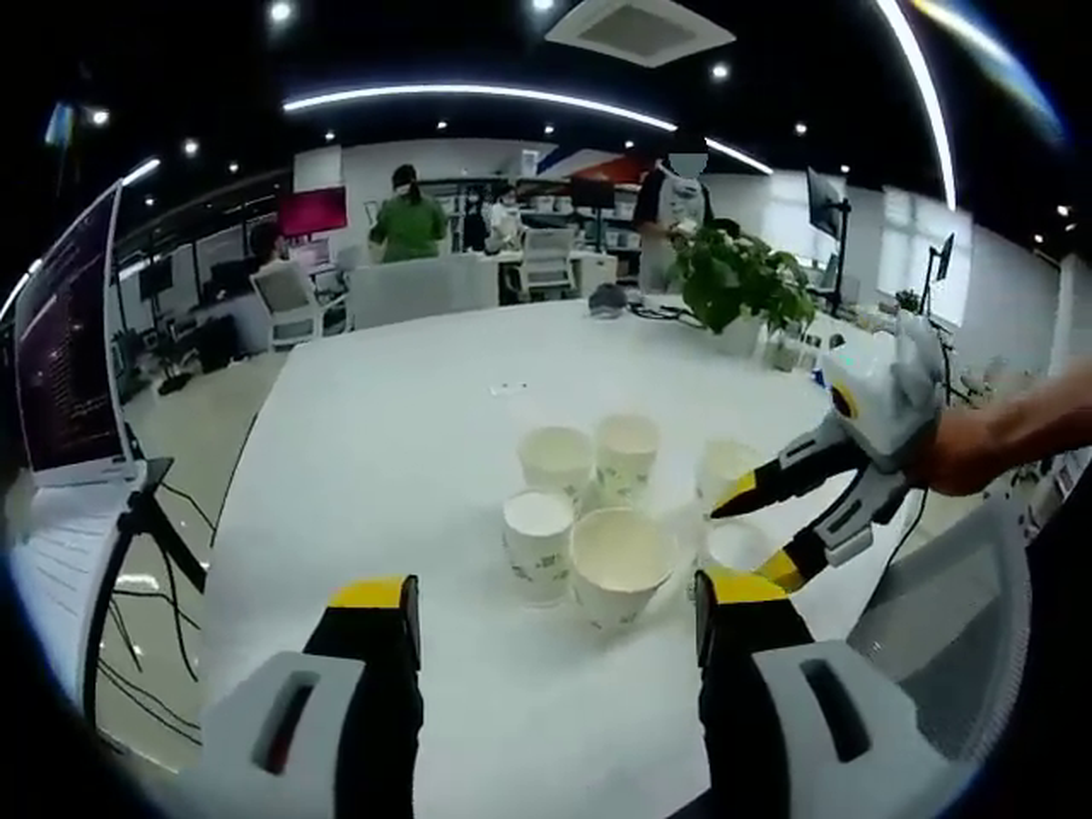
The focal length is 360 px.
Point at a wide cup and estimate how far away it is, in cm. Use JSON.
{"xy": [555, 453], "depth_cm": 33.6}
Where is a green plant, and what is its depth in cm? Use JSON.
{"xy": [729, 273], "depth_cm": 71.4}
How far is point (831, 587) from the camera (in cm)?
25.7
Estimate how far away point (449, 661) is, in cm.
22.7
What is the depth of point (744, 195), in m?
4.523
